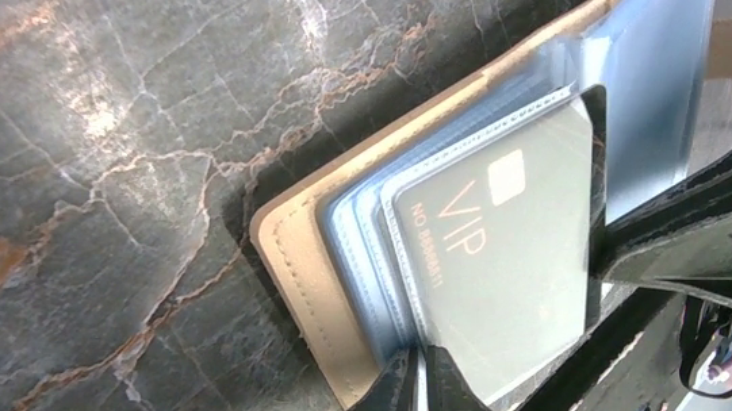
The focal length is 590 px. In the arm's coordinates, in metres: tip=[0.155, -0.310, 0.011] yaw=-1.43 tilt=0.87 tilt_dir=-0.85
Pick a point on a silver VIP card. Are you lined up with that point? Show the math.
Silver VIP card: at (486, 218)
Going straight down, the gripper lands at: (398, 350)
Gap right in the picture: about 0.014 m
Gap up in the picture: about 0.036 m
Picture right, in the arm's axes = (cos(yaw), sin(yaw)) = (cos(-1.43), sin(-1.43)) = (0.140, -0.990)
Picture up, in the arm's axes = (-sin(yaw), cos(yaw)) = (0.990, 0.140)
Move = gap right * picture right + gap up * picture up = 0.014 * (0.140, -0.990) + 0.036 * (0.990, 0.140) = (0.038, -0.009) m
Target = tip + move = (0.155, -0.310) + (0.038, -0.009) = (0.193, -0.319) m
Distance to move = sqrt(0.038^2 + (-0.009)^2) = 0.039 m
Lined up (within 0.02 m)? 0.039 >= 0.02, so no
